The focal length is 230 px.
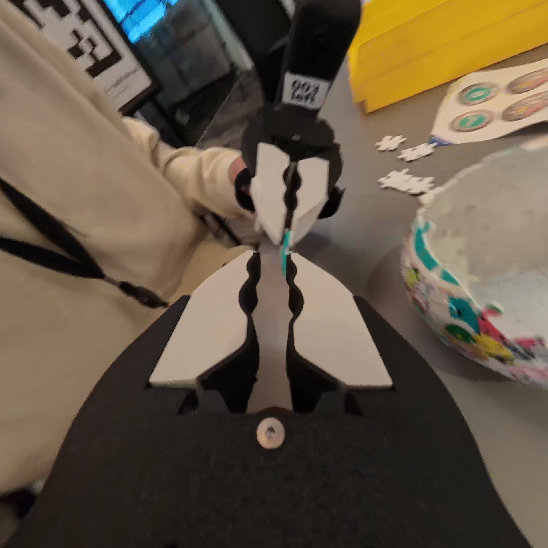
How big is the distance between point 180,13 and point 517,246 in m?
5.11

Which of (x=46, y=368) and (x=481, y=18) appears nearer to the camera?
(x=46, y=368)

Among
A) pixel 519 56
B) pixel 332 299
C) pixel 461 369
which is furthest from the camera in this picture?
pixel 519 56

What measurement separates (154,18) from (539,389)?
5.41 metres

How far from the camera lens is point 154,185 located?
1.109ft

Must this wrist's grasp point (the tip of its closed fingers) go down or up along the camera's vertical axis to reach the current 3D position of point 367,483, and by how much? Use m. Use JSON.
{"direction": "down", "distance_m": 0.049}

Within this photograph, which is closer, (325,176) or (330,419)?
(330,419)

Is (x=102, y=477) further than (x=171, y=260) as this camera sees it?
No

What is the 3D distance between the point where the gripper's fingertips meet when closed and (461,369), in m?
0.17

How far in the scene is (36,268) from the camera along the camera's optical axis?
0.699 feet

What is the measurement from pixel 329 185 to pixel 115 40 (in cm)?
75.4

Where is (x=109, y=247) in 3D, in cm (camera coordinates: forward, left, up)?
(27.2, 19.5, 3.1)

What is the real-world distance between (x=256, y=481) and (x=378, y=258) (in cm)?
24.4

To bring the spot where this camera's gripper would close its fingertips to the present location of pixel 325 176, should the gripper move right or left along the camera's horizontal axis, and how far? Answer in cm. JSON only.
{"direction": "right", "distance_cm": 4.4}

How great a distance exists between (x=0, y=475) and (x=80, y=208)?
242 millimetres

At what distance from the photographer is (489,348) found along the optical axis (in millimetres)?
110

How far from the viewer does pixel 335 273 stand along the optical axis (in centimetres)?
26.3

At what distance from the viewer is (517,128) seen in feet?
0.84

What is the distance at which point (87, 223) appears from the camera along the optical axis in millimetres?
256

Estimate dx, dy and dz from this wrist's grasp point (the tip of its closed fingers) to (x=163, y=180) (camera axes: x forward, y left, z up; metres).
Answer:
(0.215, 0.172, 0.136)

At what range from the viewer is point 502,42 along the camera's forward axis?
317 mm

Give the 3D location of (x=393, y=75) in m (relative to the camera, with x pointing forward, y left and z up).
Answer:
(0.360, -0.187, 0.311)

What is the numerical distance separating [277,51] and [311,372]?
1156 mm

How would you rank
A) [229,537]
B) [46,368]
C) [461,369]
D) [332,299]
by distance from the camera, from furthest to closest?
[46,368] → [461,369] → [332,299] → [229,537]

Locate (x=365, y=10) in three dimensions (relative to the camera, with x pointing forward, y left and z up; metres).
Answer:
(0.434, -0.173, 0.498)

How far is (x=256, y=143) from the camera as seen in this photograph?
7.59 inches

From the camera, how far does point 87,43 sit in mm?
525
